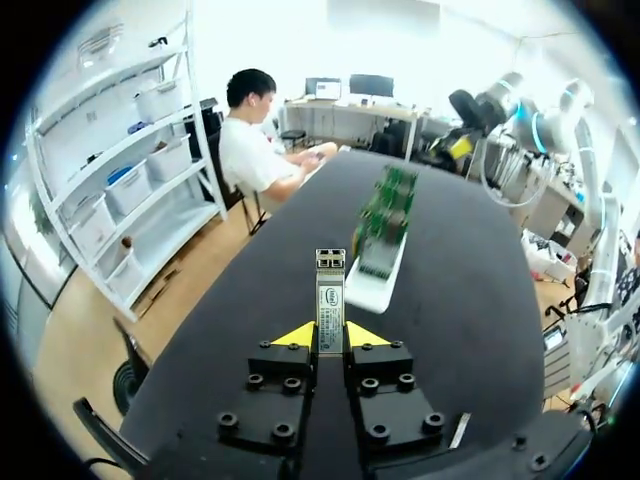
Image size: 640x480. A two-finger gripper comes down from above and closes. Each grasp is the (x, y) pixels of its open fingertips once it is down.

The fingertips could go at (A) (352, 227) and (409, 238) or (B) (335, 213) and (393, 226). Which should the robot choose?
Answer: A

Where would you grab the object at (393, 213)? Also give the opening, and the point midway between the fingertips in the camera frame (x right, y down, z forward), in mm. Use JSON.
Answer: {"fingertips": [[351, 219], [412, 245]], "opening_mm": 89, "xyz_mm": [67, -17, 268]}

